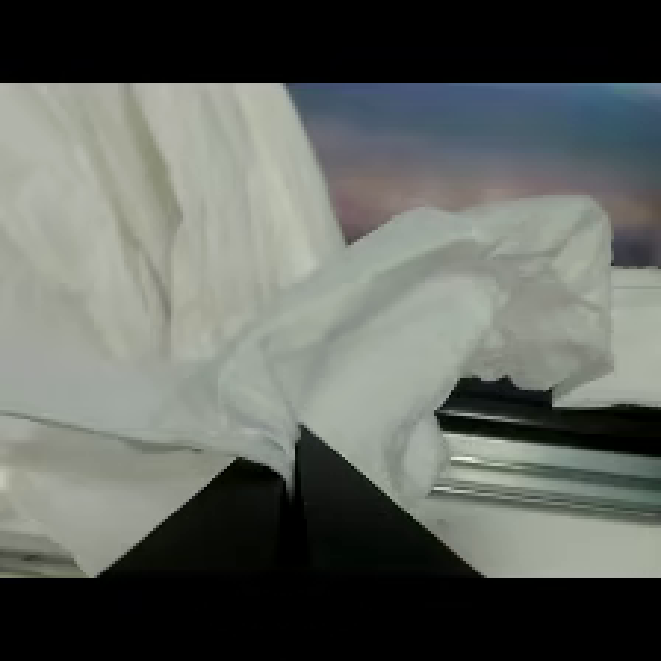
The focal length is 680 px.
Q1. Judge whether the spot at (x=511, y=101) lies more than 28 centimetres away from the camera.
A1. yes

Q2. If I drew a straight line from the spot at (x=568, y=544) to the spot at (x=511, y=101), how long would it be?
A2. 28.2 centimetres

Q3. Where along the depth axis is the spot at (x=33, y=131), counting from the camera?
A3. 39.2 centimetres

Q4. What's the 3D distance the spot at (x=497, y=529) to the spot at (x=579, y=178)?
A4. 22.7 centimetres

